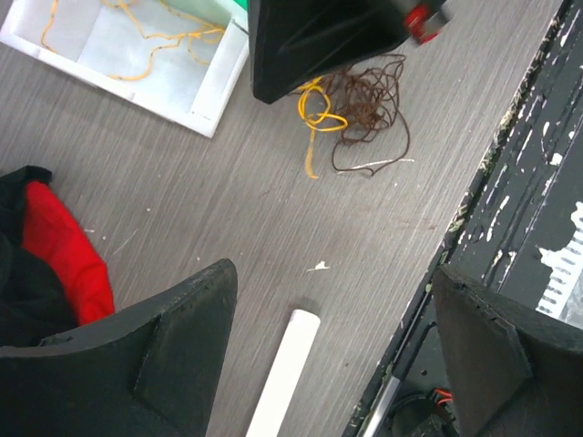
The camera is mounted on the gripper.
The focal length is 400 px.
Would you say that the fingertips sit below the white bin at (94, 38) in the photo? Yes.
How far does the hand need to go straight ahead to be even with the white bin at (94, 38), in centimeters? Close to 32.1 centimeters.
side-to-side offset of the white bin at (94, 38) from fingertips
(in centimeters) About 25.1 centimeters left, I think.
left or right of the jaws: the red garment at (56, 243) The answer is left.
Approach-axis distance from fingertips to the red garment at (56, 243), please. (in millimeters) Estimated 156 millimeters.
